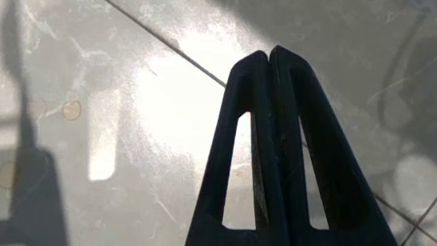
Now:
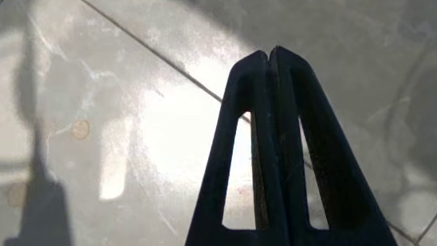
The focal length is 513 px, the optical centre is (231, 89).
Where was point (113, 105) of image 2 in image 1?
[105, 85]
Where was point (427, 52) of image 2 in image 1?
[431, 29]
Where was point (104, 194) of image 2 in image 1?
[96, 176]
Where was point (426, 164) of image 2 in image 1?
[427, 145]
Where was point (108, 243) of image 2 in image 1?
[102, 225]
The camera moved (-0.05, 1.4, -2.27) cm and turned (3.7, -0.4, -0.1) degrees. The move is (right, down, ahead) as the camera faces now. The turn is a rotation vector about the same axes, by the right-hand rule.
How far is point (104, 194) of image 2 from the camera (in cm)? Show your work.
Same point in image 1: (96, 176)
Lens distortion: small
Without the rotation = (96, 176) rotated by (-3.7, 0.4, 0.1) degrees = (98, 210)
Disparity in y = 210 − 194 = 16 px
Pixels from centre = 210 − 89 = 121 px
Depth = (focal length × move down − pixels from centre × move ahead) / disparity = (513 × 1.4 − 121 × (-2.27)) / 16 = (718.2 − (-274.67)) / 16 = 992.87 / 16 = 62.1 cm
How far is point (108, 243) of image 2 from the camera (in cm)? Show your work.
Same point in image 1: (102, 225)
Lens distortion: small
Without the rotation = (102, 225) rotated by (-3.7, 0.4, 0.1) degrees = (103, 261)
Disparity in y = 261 − 243 = 18 px
Pixels from centre = 261 − 89 = 172 px
Depth = (focal length × move down − pixels from centre × move ahead) / disparity = (513 × 1.4 − 172 × (-2.27)) / 18 = (718.2 − (-390.44)) / 18 = 1108.64 / 18 = 61.6 cm
